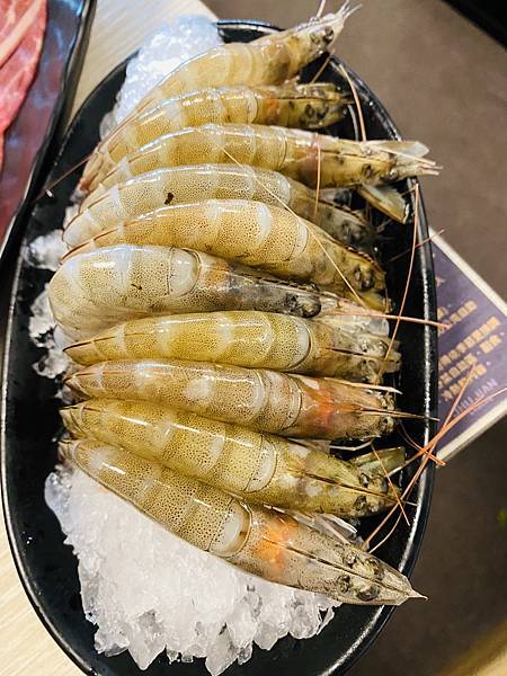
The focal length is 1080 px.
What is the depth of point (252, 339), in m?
0.372
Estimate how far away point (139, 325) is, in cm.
37.5
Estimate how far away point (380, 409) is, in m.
0.384
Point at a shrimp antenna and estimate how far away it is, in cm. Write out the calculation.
Position in the image: (406, 285)
Opposite edges: (379, 377), (417, 184)
Apparent size = √((417 - 379)² + (377 - 184)²) = 197 px
Real size ≈ 7.3 cm
Depth = focal length · real size / apparent size = 1080 · 7.3 / 197 = 40.0 cm
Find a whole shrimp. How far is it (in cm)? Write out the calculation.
Position in the image: (242, 531)
Opposite edges: (60, 450), (418, 595)
Apparent size = √((418 - 60)² + (595 - 450)²) = 386 px
Real size ≈ 13.0 cm
Depth = focal length · real size / apparent size = 1080 · 13.0 / 386 = 36.4 cm
